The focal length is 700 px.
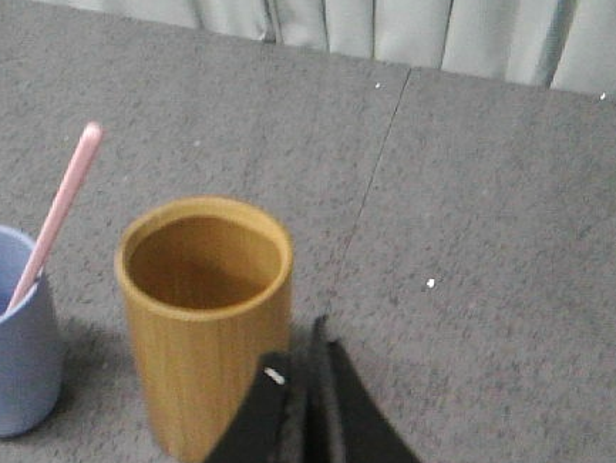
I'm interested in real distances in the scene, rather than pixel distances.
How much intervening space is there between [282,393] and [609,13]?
644 millimetres

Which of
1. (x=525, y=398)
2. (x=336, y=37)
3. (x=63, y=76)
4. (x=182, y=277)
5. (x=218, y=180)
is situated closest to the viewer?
(x=182, y=277)

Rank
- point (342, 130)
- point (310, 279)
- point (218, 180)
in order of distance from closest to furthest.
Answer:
point (310, 279) < point (218, 180) < point (342, 130)

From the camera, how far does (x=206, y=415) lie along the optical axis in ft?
1.101

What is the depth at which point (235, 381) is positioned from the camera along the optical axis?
1.042 feet

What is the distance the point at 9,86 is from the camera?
661mm

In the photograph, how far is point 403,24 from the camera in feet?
2.287

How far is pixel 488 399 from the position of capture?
0.428 metres

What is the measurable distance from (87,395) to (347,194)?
254 mm

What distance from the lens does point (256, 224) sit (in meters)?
0.345

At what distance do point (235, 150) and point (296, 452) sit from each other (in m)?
0.529

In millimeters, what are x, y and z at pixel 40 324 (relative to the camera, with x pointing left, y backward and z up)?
(132, -347, -46)

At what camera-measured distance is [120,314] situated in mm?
463

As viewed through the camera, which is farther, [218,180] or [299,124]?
[299,124]

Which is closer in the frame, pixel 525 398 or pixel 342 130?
pixel 525 398

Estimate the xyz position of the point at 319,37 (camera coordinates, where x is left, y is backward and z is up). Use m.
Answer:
(-0.012, -0.733, 0.204)

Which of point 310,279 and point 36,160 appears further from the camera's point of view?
point 36,160

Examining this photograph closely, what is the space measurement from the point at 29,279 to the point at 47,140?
298 millimetres

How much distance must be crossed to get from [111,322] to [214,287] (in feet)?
0.392

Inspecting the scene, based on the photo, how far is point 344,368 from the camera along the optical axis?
0.105 meters

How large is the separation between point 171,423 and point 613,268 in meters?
0.338

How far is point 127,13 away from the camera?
0.779 m

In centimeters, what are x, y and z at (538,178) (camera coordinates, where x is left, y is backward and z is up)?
(-19.2, -59.1, 4.4)
